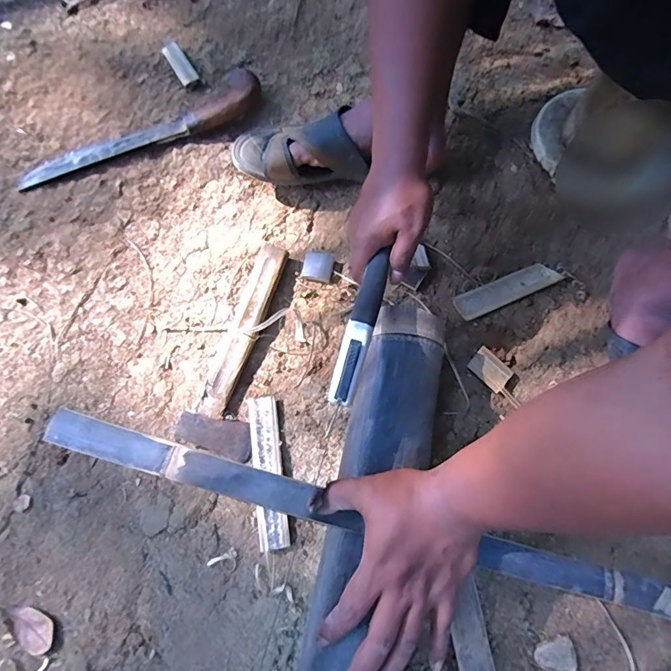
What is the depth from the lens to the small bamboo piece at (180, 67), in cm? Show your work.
Edge pixels: (167, 44), (193, 84)
Actual size across the view ~ 8.0 cm
Size in the image = sqrt((193 - 167)**2 + (84 - 44)**2) = 48 px
Focal length ~ 430 px
Distance = focal length * actual size / size in the image = 430 * 8.0 / 48 = 71.7 cm
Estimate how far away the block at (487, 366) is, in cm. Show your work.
Edge pixels: (474, 355), (507, 384)
Actual size across the view ~ 5.5 cm
Size in the image = sqrt((507 - 474)**2 + (384 - 355)**2) = 44 px
Distance = focal length * actual size / size in the image = 430 * 5.5 / 44 = 53.8 cm
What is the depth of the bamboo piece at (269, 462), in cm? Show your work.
Edge pixels: (261, 397), (274, 551)
Actual size across the view ~ 17.6 cm
Size in the image = sqrt((274 - 261)**2 + (551 - 397)**2) = 155 px
Distance = focal length * actual size / size in the image = 430 * 17.6 / 155 = 48.8 cm
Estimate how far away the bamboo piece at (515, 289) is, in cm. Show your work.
Edge pixels: (457, 311), (554, 270)
Actual size across the view ~ 14.1 cm
Size in the image = sqrt((554 - 457)**2 + (311 - 270)**2) = 105 px
Distance = focal length * actual size / size in the image = 430 * 14.1 / 105 = 57.7 cm
